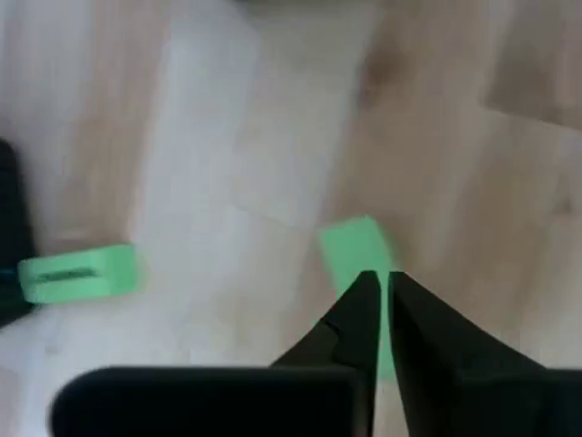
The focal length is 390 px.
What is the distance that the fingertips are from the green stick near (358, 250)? 3.0 cm.
